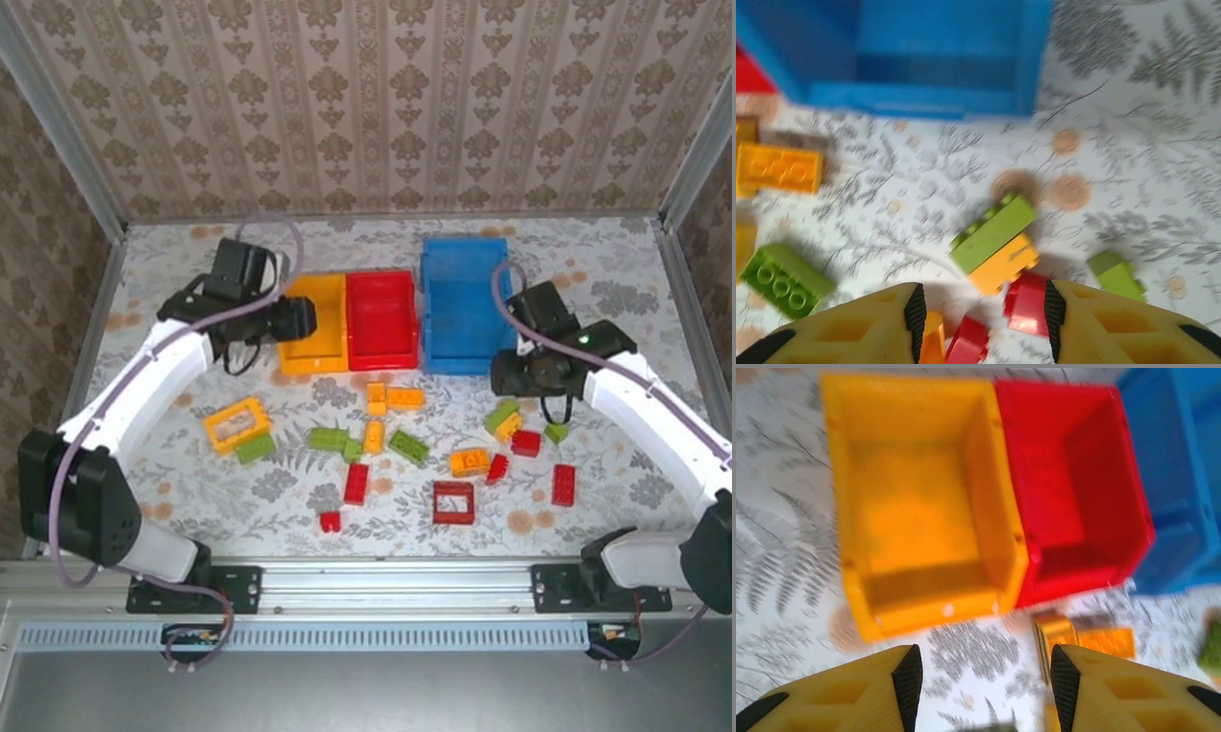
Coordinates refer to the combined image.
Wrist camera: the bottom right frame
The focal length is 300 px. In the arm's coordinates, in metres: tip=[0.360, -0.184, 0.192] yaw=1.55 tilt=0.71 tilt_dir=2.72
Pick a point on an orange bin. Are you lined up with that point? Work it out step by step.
Orange bin: pixel (918, 386)
Where the gripper would land, going straight down: (927, 628)
Offset right in the picture ≈ -0.017 m
Offset up in the picture ≈ 0.167 m
Picture right, in the arm's axes = (cos(yaw), sin(yaw)) = (cos(1.55), sin(1.55)) = (0.021, 1.000)
Picture up, in the arm's axes = (-sin(yaw), cos(yaw)) = (-1.000, 0.021)
Move = offset right · picture right + offset up · picture up = -0.017 · (0.021, 1.000) + 0.167 · (-1.000, 0.021) = (-0.167, -0.013) m
Target = tip + move = (0.360, -0.184) + (-0.167, -0.013) = (0.193, -0.197) m
Length of the move = √((-0.167)² + (-0.013)²) = 0.168 m
Lined up (within 0.02 m)? 0.168 ≥ 0.02, so no
